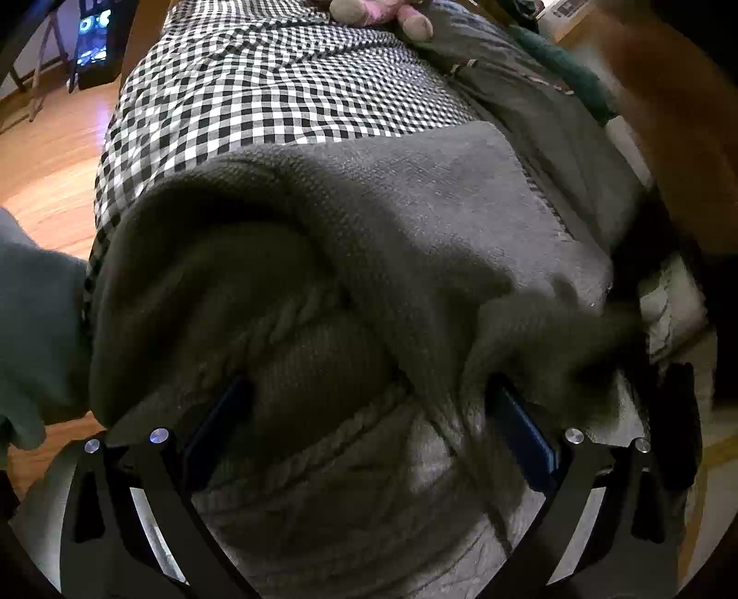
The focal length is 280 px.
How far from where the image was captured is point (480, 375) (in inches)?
3.98

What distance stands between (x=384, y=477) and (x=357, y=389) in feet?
0.12

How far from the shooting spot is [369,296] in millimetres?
103

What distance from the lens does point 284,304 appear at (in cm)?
10.1

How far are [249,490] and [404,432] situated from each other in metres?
0.06

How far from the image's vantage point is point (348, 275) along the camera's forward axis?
0.10m

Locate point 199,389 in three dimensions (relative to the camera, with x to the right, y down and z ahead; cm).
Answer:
(-6.1, 3.2, 8.5)

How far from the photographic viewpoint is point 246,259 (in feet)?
0.33

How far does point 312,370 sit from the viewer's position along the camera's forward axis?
0.10 meters

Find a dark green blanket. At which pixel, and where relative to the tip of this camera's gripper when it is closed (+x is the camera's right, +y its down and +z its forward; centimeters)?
[530, 106], offset (26.5, -35.6, 20.8)

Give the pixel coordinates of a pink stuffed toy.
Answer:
(382, 14)

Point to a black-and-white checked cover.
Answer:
(276, 92)

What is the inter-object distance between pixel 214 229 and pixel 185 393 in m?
0.07

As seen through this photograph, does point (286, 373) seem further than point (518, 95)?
No

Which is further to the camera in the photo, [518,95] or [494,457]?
[518,95]

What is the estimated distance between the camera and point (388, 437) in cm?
10.0

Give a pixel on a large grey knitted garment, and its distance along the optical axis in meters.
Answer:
(415, 221), 0.129 meters

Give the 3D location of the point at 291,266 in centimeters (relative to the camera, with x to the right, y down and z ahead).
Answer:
(-3.0, -1.2, 10.5)

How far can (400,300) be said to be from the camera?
103 millimetres

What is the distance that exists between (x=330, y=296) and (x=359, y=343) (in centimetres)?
2.1
